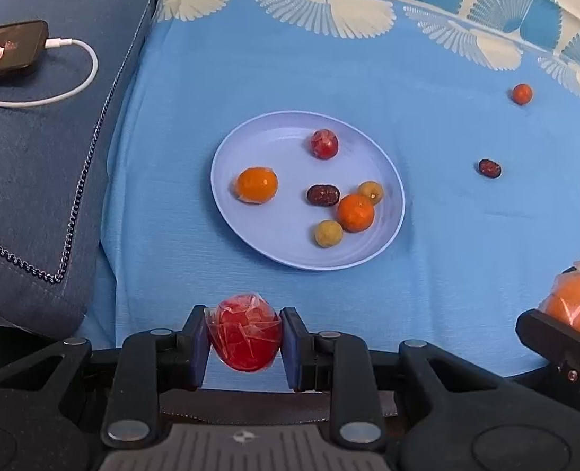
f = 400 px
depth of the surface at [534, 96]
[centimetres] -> 59.0cm
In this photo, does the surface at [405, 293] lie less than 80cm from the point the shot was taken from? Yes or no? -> yes
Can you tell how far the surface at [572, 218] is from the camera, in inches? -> 18.0in
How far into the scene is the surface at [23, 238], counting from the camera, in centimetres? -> 22.2cm
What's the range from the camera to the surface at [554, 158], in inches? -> 20.2in
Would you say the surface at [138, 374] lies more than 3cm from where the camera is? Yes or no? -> yes
